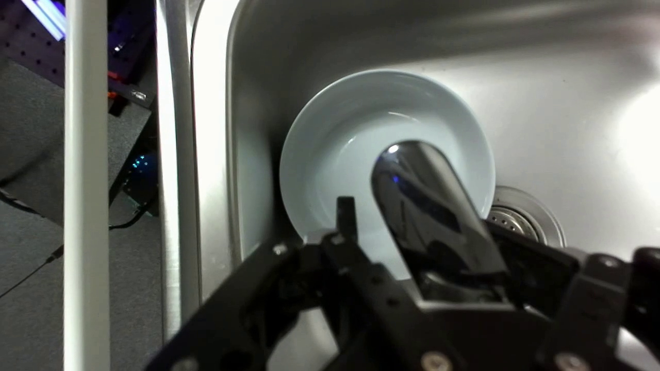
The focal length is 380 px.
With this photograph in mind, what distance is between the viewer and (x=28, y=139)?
1.551 ft

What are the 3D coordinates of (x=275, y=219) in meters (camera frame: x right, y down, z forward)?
(-0.049, 0.028, 0.322)

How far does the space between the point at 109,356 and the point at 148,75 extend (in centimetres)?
34.1

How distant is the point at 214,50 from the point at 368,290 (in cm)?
22.7

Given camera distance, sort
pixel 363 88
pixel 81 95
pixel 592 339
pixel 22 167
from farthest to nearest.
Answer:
1. pixel 22 167
2. pixel 363 88
3. pixel 81 95
4. pixel 592 339

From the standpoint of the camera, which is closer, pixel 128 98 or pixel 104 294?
pixel 104 294

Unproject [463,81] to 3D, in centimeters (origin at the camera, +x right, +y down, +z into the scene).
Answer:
(13.5, -10.9, 39.1)

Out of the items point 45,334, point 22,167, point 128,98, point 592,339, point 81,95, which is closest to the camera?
point 592,339

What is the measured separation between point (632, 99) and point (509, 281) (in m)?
0.355

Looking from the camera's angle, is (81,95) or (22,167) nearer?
(81,95)

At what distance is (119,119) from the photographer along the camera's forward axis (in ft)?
1.483

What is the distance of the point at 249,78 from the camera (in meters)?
0.286

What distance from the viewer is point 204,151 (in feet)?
0.843

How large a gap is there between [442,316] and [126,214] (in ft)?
4.341

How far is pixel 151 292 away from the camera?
118.2 centimetres

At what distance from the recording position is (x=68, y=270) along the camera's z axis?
19.3 centimetres

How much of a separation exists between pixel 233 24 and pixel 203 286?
0.180m

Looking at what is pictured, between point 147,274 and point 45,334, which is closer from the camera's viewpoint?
point 147,274

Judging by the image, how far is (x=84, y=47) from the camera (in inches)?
8.24

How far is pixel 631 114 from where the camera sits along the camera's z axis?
0.368 meters

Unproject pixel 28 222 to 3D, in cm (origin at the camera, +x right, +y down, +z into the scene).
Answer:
(-110.2, 13.1, 137.0)

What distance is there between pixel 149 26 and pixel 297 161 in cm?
26.4

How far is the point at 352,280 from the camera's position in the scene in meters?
0.096
